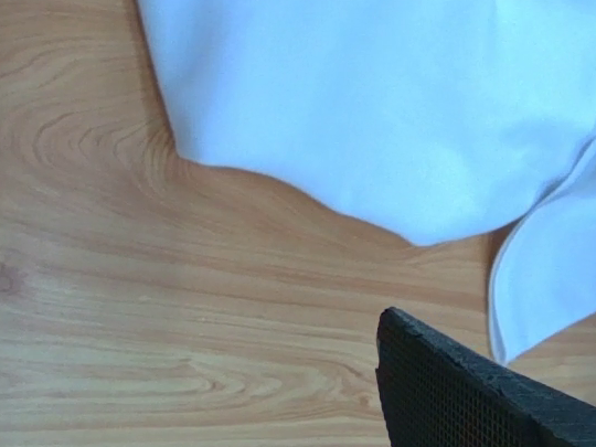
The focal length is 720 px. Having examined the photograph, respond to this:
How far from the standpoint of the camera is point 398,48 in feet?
0.946

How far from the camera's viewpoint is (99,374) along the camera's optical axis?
256 mm

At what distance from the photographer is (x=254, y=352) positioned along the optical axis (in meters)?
0.301

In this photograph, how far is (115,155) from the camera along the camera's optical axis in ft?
0.828

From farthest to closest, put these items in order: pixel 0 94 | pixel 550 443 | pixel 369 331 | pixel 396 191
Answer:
pixel 369 331
pixel 396 191
pixel 0 94
pixel 550 443

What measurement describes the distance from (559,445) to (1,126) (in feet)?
0.644

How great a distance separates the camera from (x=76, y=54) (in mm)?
240

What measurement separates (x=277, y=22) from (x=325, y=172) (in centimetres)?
6.4

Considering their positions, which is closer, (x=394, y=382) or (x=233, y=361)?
(x=394, y=382)

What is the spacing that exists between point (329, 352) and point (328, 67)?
5.10 inches

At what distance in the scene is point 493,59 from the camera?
306mm

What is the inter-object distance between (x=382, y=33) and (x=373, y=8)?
0.011m

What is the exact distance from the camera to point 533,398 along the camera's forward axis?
0.100 metres

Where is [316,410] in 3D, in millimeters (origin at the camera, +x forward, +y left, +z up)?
(327, -7, -84)

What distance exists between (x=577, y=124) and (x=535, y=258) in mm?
102

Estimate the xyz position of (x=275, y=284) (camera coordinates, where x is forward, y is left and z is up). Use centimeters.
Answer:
(30.6, 1.1, -2.6)

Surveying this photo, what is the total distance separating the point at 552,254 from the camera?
429mm

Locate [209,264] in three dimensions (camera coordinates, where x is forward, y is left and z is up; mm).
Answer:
(283, 36, -16)

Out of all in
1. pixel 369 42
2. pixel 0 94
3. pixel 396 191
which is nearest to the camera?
pixel 0 94

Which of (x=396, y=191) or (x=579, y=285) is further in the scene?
(x=579, y=285)

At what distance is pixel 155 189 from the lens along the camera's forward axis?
0.264 meters

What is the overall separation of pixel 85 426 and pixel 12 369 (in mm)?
37

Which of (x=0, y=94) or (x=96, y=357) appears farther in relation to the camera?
(x=96, y=357)
